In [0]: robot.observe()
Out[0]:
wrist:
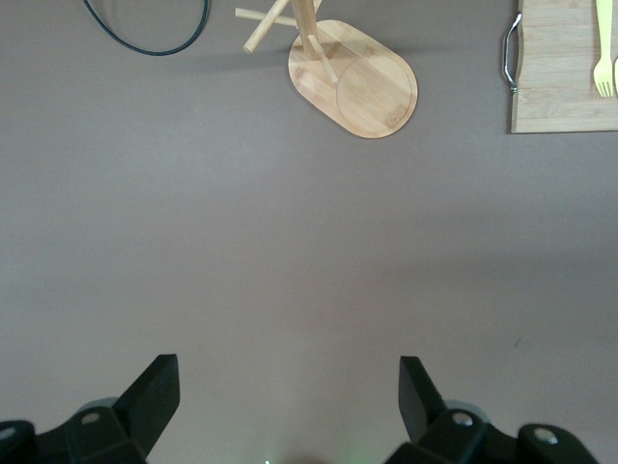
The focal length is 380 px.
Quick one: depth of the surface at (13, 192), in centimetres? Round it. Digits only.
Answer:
67
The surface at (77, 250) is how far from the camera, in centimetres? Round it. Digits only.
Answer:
68
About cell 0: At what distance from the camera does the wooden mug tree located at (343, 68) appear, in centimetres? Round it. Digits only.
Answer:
59
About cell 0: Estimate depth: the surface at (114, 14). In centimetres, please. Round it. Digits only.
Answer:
61
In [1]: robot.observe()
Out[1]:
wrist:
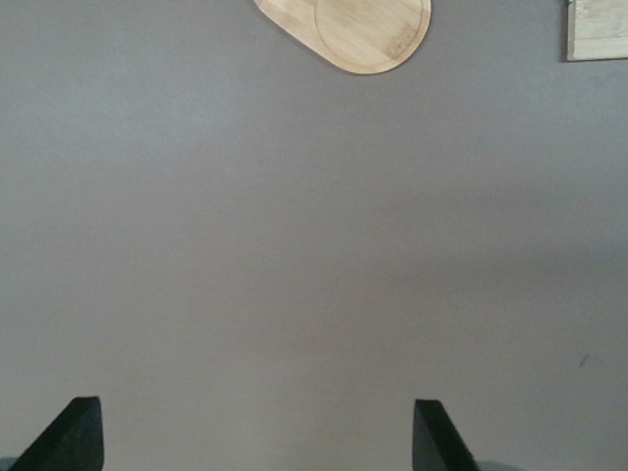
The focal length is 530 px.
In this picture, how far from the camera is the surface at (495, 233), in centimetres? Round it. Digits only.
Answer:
64
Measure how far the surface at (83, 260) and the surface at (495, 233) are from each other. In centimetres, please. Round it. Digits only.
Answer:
51
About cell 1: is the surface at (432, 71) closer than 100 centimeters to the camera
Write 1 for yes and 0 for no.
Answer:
1
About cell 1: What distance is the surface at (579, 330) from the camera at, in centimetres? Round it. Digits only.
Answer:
66
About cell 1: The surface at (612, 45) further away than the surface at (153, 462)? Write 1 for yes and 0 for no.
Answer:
0
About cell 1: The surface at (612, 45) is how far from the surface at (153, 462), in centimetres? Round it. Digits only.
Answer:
76
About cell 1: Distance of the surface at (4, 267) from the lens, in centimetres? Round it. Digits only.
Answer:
66
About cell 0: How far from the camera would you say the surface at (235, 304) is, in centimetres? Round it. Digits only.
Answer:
68
